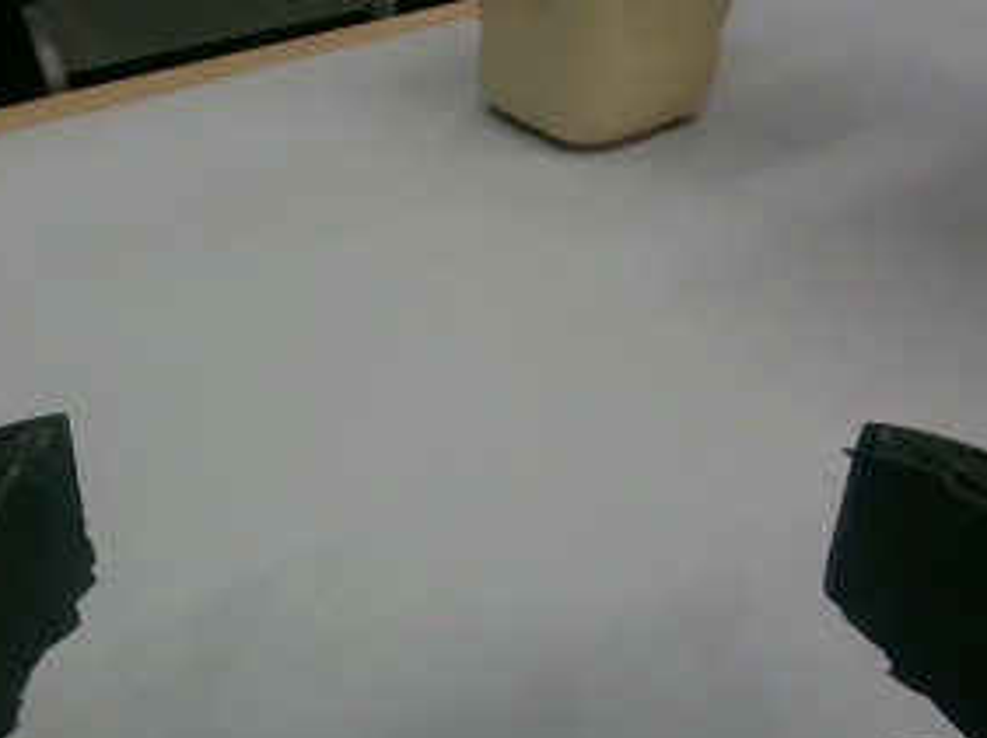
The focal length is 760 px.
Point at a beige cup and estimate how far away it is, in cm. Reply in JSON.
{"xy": [593, 64], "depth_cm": 28.7}
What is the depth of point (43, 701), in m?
0.151
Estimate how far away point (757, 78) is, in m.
0.366
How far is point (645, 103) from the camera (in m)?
0.306
